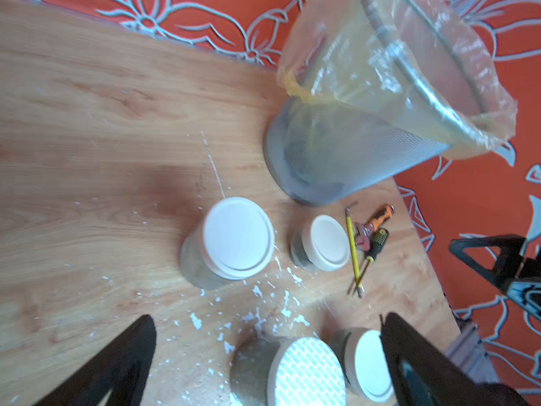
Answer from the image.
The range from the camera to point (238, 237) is 23.1 cm.
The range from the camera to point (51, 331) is 23.3 cm.
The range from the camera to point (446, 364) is 6.9 cm.
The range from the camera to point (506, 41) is 54.4 cm.
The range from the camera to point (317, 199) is 47.2 cm.
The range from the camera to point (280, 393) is 20.9 cm.
